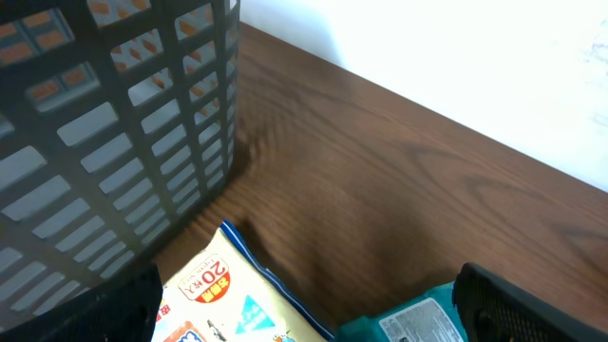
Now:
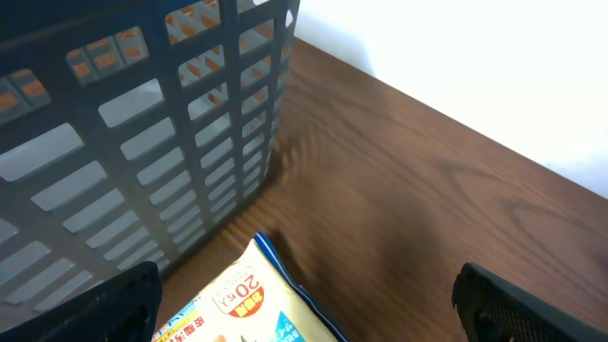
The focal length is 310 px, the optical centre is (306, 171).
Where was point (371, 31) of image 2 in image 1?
[334, 21]
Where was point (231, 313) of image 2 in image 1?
[197, 299]
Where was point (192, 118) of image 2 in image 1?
[135, 104]
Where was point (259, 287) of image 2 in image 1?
[225, 273]
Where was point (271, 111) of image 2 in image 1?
[224, 98]
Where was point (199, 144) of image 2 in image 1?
[147, 131]
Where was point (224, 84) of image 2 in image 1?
[166, 69]
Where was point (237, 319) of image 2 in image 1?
[204, 304]
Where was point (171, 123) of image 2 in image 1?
[112, 108]
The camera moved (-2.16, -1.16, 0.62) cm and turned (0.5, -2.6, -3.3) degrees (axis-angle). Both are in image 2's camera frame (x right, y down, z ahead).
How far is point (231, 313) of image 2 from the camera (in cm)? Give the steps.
In image 1: (197, 299)
Lens distortion: small
Corrected for the turn = (197, 299) rotated by (-0.5, 2.6, 3.3) degrees = (205, 294)
Parallax in x = 205 - 231 = -26 px
Pixels from centre = 205 - 306 = -101 px
Depth = (focal length * move right - pixels from centre * move ahead) / parallax = (310 * (-2.16) - (-101) * 0.62) / (-26) = (-669.6 - (-62.62)) / (-26) = -606.98 / (-26) = 23.3 cm
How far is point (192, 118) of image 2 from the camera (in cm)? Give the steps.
In image 1: (135, 104)
Lens distortion: small
Corrected for the turn = (135, 104) rotated by (-0.5, 2.6, 3.3) degrees = (157, 99)
Parallax in x = 157 - 192 = -35 px
Pixels from centre = 157 - 306 = -149 px
Depth = (focal length * move right - pixels from centre * move ahead) / parallax = (310 * (-2.16) - (-149) * 0.62) / (-35) = (-669.6 - (-92.38)) / (-35) = -577.22 / (-35) = 16.5 cm
